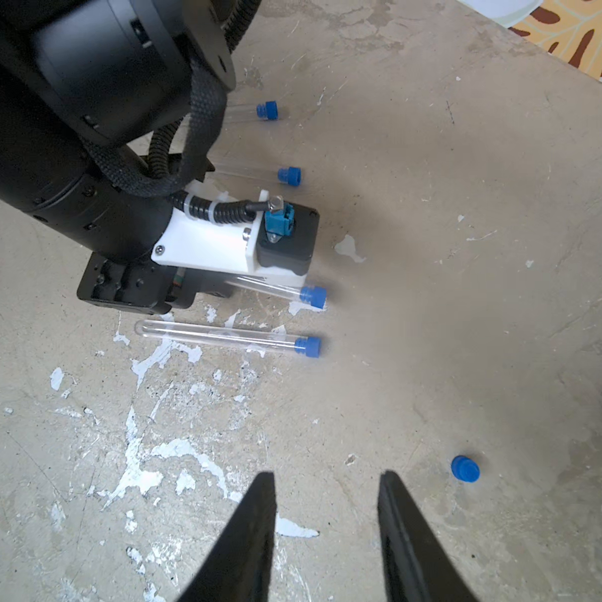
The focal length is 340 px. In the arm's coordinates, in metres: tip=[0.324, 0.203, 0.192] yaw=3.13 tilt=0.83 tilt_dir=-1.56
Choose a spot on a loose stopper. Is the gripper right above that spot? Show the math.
Loose stopper: pixel (465, 467)
Spot straight below the gripper: (330, 458)
Offset right in the image ≈ 0.097 m
Offset up in the image ≈ -0.004 m
Image right, in the arm's axes = (cos(yaw), sin(yaw)) = (cos(3.13), sin(3.13)) = (-1.000, 0.012)
Image up, in the arm's axes = (-sin(yaw), cos(yaw)) = (-0.012, -1.000)
Move = offset right × image right + offset up × image up = 0.097 × (-1.000, 0.012) + (-0.004) × (-0.012, -1.000) = (-0.097, 0.005) m
New position = tip + move = (0.324, 0.203) + (-0.097, 0.005) = (0.227, 0.208) m
Length of the move = √((-0.097)² + 0.005²) = 0.097 m
Lined up (within 0.02 m)? 0.097 ≥ 0.02, so no
